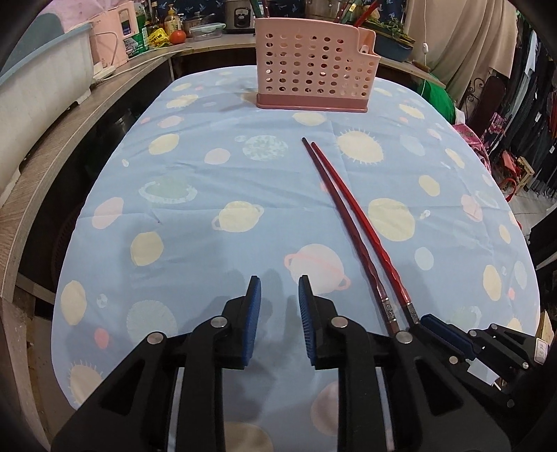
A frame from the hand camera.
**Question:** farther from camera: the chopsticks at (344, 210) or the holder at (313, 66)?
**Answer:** The holder is deeper.

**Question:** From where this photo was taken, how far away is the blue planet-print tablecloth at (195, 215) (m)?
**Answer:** Looks like 0.185 meters.

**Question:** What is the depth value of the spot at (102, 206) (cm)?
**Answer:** 18.7 centimeters from the camera.

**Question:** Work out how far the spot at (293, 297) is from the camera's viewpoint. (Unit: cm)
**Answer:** It's roughly 15.1 centimeters from the lens.

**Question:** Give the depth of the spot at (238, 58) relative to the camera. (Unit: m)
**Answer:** Estimated at 0.598 meters.

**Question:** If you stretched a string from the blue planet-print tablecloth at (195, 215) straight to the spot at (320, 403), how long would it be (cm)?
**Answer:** approx 18.6 centimeters

